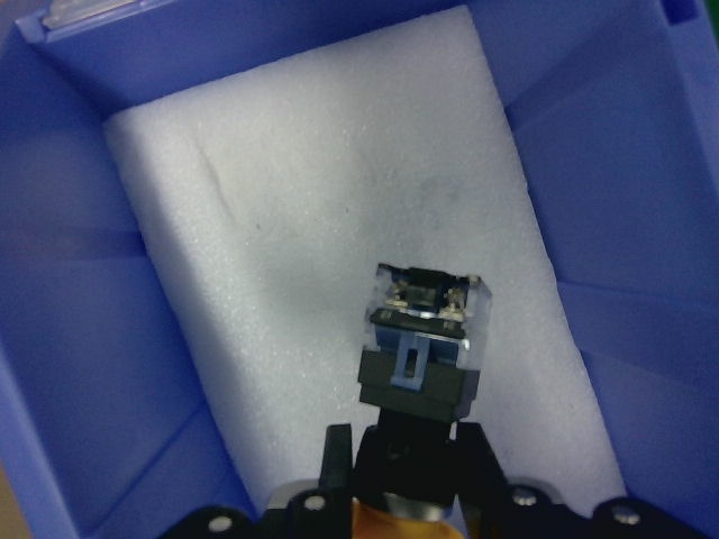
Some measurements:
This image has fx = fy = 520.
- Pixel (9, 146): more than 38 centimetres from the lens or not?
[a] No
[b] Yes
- [a] No
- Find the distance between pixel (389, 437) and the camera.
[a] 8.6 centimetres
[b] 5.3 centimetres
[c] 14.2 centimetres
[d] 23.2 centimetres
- [c] 14.2 centimetres
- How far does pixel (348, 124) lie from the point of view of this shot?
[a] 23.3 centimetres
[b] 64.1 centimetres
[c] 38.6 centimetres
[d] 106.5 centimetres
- [a] 23.3 centimetres
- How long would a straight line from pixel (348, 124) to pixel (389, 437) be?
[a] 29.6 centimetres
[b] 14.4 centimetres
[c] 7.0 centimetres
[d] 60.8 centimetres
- [b] 14.4 centimetres
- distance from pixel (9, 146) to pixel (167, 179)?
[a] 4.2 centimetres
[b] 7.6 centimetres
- [b] 7.6 centimetres
